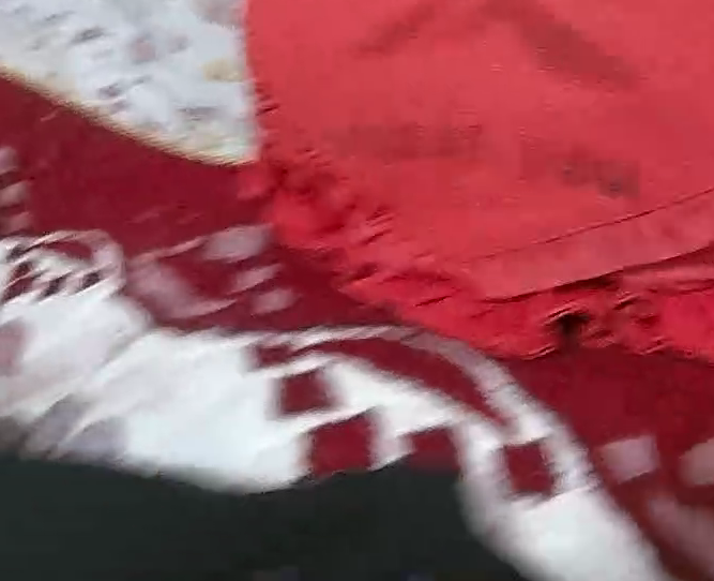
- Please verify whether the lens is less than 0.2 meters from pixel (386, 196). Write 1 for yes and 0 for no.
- 0
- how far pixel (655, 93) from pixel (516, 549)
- 0.172 meters
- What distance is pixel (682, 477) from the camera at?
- 0.188 meters
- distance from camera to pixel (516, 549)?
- 0.182 meters
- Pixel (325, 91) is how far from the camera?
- 0.305 meters
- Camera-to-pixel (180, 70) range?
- 0.503 meters
